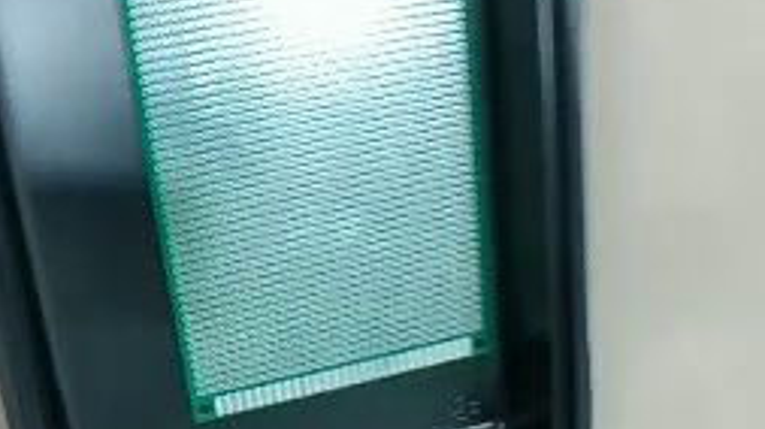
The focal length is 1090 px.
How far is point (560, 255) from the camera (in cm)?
25.1
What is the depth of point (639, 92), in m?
0.270
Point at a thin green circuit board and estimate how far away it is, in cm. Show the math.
Position in the image: (297, 34)
Endpoints: (149, 177), (475, 127)
Size in the image = sqrt((475 - 149)^2 + (177 - 127)^2) = 330 px
Actual size ≈ 7.9 cm
Depth = focal length * actual size / size in the image = 1090 * 7.9 / 330 = 26.1 cm
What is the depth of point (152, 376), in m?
0.257
